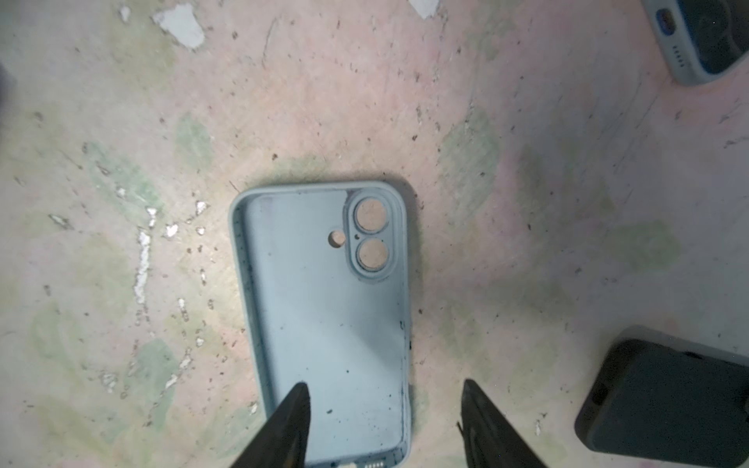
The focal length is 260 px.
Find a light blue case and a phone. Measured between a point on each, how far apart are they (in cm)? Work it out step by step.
Light blue case: at (326, 311), depth ≈ 13.3 cm
Phone: at (687, 26), depth ≈ 12.0 cm
Offset in the image plane ≈ 20.7 cm
Depth offset = 13.3 − 12.0 = 1.3 cm
Total distance = √(offset in the image plane² + depth offset²) = √(20.7² + 1.3²) = 20.7 cm
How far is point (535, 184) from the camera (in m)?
0.133
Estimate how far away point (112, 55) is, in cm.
9.8
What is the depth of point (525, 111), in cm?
12.4
